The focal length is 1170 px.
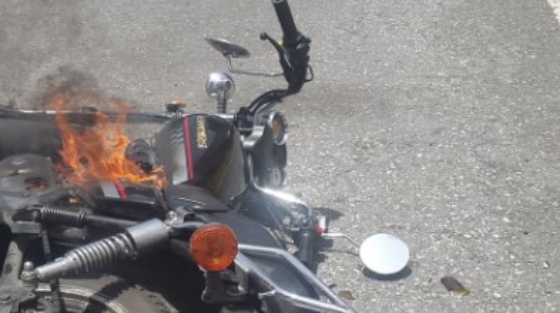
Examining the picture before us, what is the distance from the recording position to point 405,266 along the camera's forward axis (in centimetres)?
400

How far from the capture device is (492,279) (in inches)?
156

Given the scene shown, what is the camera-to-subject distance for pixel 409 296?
386 cm

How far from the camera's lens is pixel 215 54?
614 cm

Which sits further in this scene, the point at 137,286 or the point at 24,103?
the point at 24,103

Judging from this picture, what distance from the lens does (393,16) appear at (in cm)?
684

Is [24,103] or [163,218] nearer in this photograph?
[163,218]

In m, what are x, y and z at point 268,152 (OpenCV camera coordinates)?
(-0.04, -0.01, 3.91)

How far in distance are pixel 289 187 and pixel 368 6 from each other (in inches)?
103

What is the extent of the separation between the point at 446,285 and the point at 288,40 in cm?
97

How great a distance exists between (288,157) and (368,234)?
0.79 metres

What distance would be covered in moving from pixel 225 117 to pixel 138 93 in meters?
1.91

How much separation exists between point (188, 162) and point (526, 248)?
1362 millimetres

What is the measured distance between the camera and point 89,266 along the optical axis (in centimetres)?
283

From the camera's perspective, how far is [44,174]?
3647 millimetres

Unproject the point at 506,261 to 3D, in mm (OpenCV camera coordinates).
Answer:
(774, 361, 4086)

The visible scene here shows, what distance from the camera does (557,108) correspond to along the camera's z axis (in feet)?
17.9

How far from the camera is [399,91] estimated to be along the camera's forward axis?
5708 mm

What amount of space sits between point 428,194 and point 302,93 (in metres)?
1.27

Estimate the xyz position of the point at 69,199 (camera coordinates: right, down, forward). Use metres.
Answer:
(-0.59, 0.12, 3.27)
